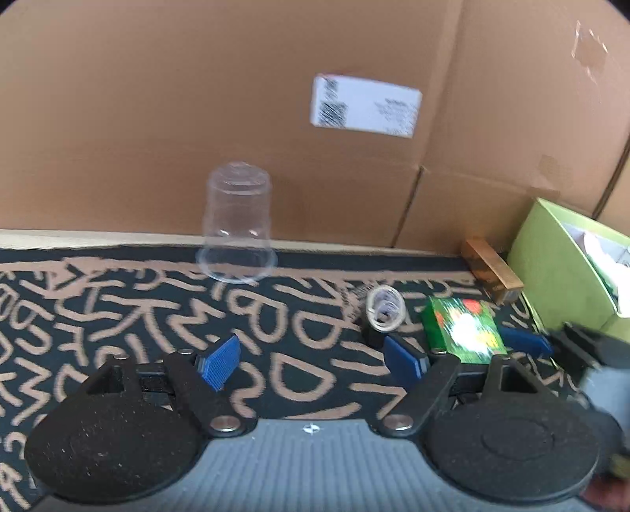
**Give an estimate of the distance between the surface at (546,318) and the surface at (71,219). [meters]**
About 0.490 metres.

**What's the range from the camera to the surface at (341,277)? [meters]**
About 0.242 metres.

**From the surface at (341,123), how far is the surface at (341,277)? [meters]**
About 0.123 metres.

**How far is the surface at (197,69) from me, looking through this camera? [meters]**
About 0.159 metres.

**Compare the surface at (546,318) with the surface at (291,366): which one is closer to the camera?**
The surface at (291,366).

